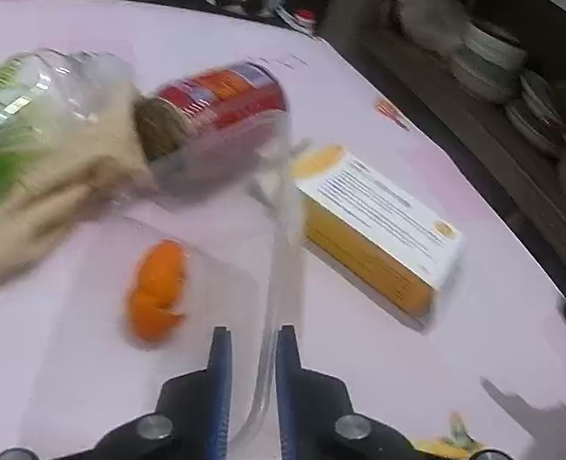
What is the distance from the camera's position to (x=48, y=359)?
18.3cm

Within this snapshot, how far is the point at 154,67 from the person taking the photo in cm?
38.9

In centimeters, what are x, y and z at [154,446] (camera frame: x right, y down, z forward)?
(-2.3, 4.0, 7.4)

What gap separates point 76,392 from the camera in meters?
0.178

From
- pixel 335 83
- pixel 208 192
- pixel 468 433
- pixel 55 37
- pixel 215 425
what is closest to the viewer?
pixel 215 425

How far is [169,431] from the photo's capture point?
0.078 meters

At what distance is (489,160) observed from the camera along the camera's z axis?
84.0 centimetres

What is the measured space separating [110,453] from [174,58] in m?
0.408

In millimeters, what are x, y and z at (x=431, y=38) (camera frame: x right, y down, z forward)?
(376, -475, 1027)

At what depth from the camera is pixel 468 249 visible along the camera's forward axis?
34.3 cm

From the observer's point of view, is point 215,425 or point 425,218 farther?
point 425,218

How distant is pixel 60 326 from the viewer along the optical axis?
7.75 inches

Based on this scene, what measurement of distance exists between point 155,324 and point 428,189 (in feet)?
0.887

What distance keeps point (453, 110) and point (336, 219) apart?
77.1 cm

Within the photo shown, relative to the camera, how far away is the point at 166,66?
39.7 cm

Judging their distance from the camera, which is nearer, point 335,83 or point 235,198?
point 235,198

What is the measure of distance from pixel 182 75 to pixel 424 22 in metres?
0.853

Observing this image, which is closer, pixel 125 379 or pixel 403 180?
pixel 125 379

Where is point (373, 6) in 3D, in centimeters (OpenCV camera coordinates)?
(23.9, -57.5, 106.3)

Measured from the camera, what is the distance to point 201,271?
24.9cm

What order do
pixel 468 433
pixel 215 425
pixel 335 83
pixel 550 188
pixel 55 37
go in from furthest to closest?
pixel 550 188 → pixel 335 83 → pixel 55 37 → pixel 468 433 → pixel 215 425

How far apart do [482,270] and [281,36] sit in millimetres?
374

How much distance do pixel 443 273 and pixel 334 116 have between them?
21.4 cm
